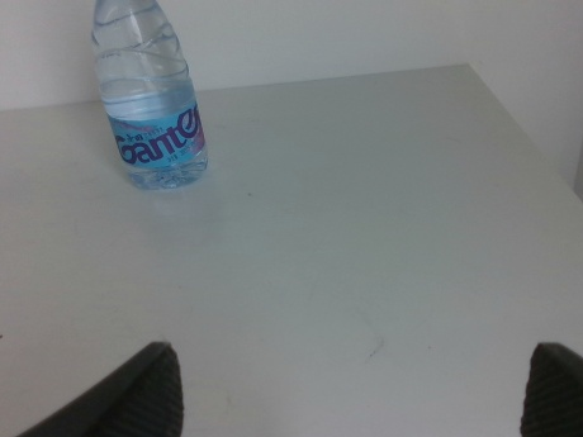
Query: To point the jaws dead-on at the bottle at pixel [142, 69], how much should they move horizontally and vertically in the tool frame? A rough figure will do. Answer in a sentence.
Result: That's 5 inches to the left and 2 inches up.
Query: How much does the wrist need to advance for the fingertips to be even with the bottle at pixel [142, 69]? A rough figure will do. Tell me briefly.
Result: Around 13 inches to go.
